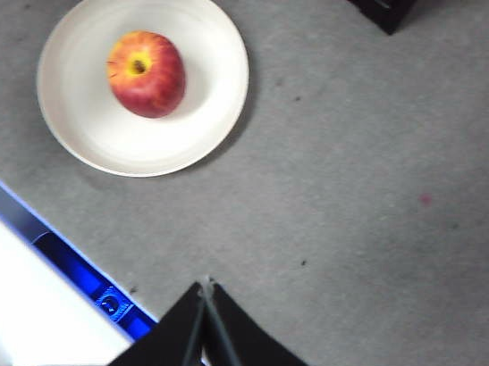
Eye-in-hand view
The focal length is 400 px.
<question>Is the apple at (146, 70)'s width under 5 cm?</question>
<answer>No.</answer>
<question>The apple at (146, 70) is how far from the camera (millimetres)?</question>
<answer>Approximately 348 mm.</answer>
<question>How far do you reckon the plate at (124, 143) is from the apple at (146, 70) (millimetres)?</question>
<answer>It's about 78 mm.</answer>
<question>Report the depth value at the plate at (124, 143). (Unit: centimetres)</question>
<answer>Close to 39.6 cm.</answer>
